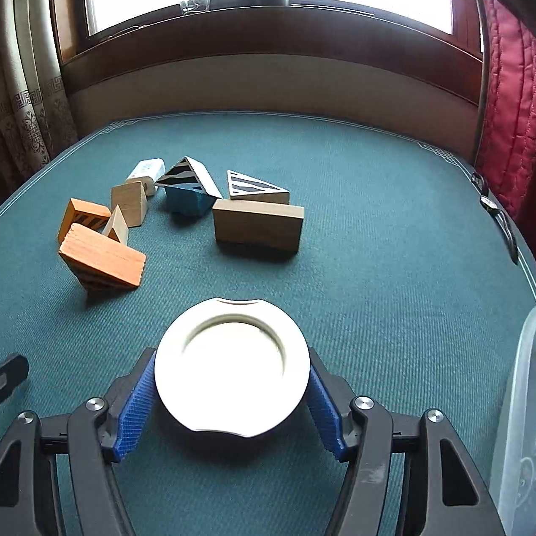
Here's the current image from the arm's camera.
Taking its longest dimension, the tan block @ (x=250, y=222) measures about 5.8 cm.
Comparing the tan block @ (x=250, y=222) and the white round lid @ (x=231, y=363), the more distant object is the tan block.
